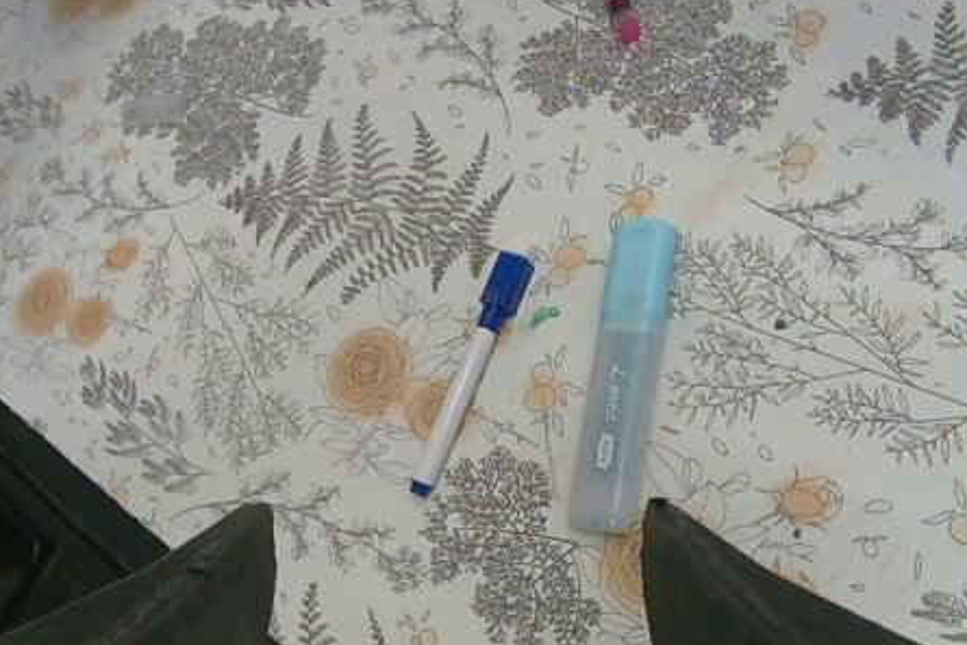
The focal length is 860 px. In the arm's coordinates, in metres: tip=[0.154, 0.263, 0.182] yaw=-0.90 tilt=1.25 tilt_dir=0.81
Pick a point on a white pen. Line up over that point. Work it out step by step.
White pen: pixel (511, 274)
Spot straight below the gripper: (652, 623)
Offset right in the image: about -0.043 m
Offset up in the image: about 0.137 m
Image right, in the arm's axes = (cos(yaw), sin(yaw)) = (cos(-0.90), sin(-0.90)) = (0.622, -0.783)
Image up, in the arm's axes = (-sin(yaw), cos(yaw)) = (0.783, 0.622)
Move = offset right * image right + offset up * image up = -0.043 * (0.622, -0.783) + 0.137 * (0.783, 0.622) = (0.081, 0.119) m
Target = tip + move = (0.154, 0.263) + (0.081, 0.119) = (0.235, 0.382) m
Distance to move = sqrt(0.081^2 + 0.119^2) = 0.144 m
Lined up to begin with (within 0.02 m)? 0.144 >= 0.02, so no
